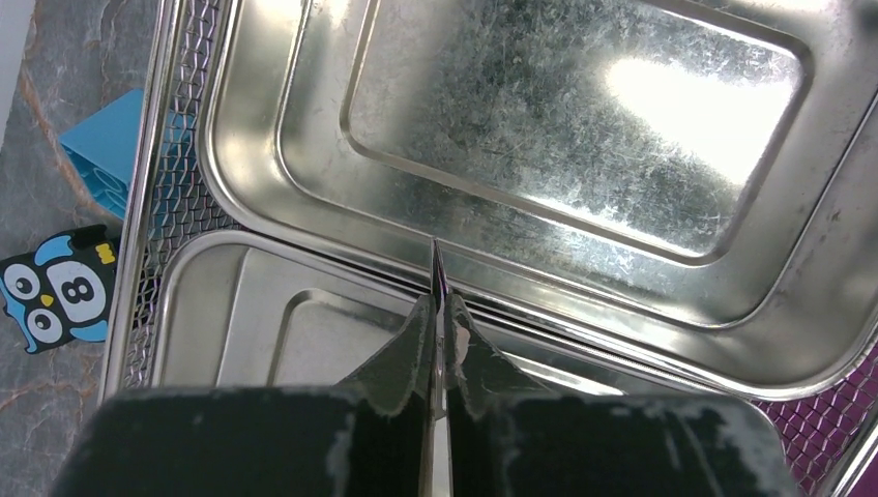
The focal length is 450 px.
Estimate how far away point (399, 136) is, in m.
0.19
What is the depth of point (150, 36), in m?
0.20
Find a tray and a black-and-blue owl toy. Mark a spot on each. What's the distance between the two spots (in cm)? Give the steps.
Tray: at (605, 139), depth ≈ 18.6 cm
Black-and-blue owl toy: at (56, 284), depth ≈ 20.7 cm
Offset in the image plane ≈ 25.6 cm
Depth offset = 20.7 - 18.6 = 2.1 cm
Straight-line distance = √(offset in the image plane² + depth offset²) = √(25.6² + 2.1²) = 25.7 cm
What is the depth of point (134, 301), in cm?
15.3
